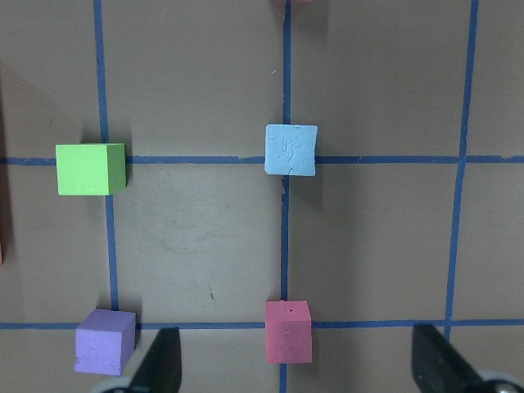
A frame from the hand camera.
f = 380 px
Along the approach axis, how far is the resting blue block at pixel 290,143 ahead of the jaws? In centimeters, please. approx. 30.2 cm
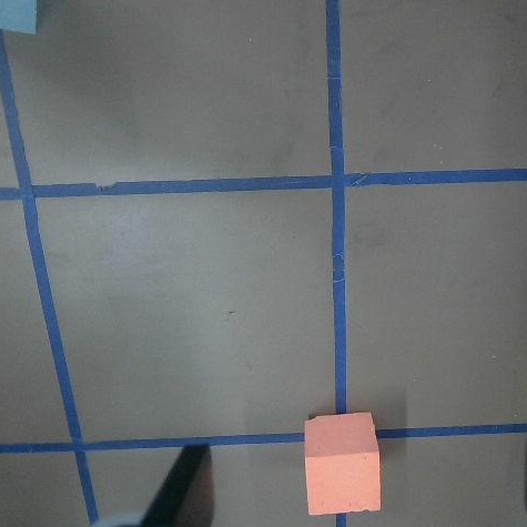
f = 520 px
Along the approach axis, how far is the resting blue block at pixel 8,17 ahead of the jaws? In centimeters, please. approx. 19.7 cm
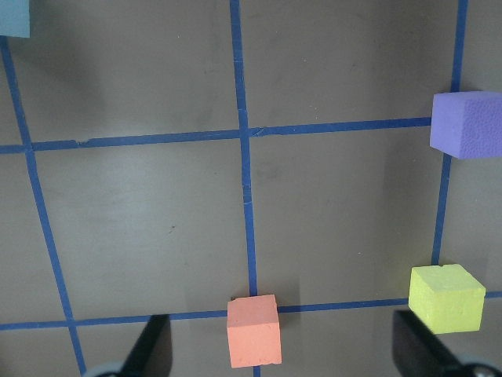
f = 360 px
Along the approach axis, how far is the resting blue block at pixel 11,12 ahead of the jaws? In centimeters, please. approx. 20.2 cm
